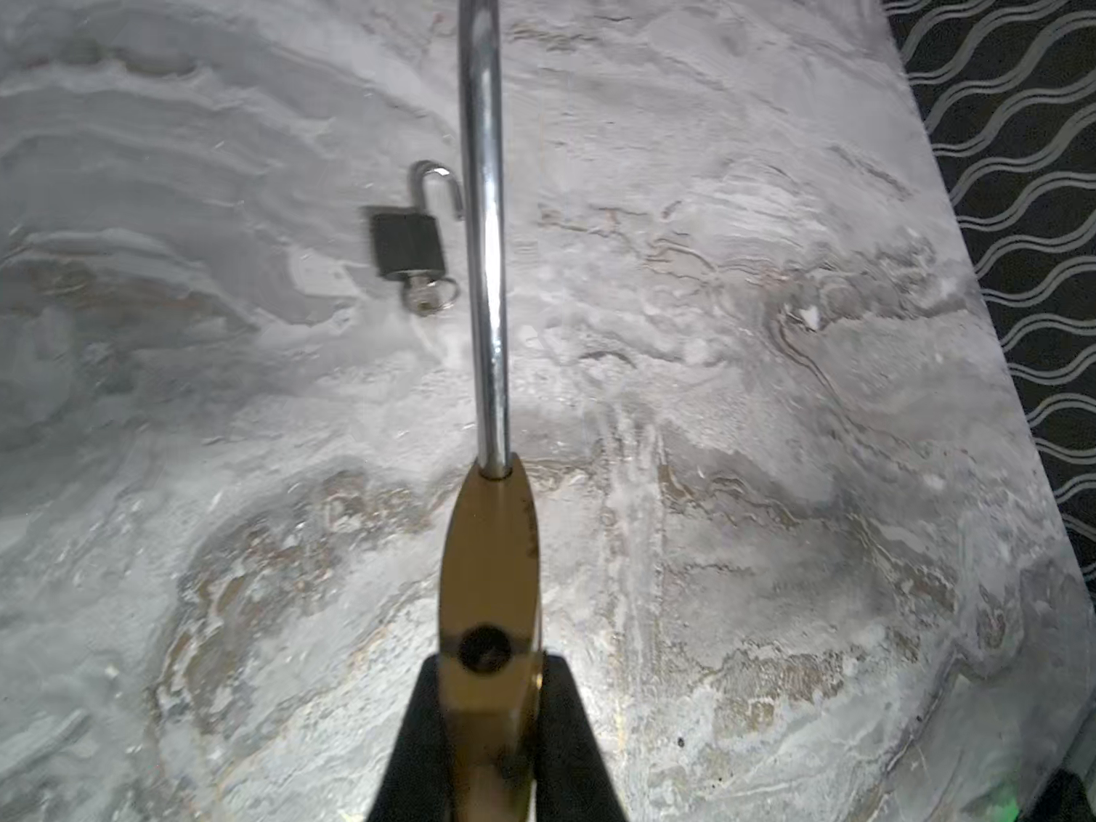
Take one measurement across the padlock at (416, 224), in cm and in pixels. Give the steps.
Real size ≈ 7.8 cm
Opposite edges: (411, 310), (420, 161)
Size in the image = √((420 - 411)² + (310 - 161)²) = 149 px
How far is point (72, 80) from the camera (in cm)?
19.6
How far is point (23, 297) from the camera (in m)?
0.178
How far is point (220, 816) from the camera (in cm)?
17.7
